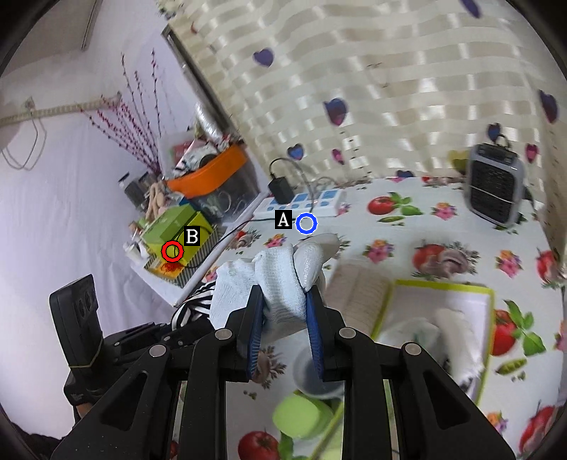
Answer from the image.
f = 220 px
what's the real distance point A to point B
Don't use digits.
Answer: sixteen inches
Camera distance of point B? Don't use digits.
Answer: twenty-three inches
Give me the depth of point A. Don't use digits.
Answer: twenty inches
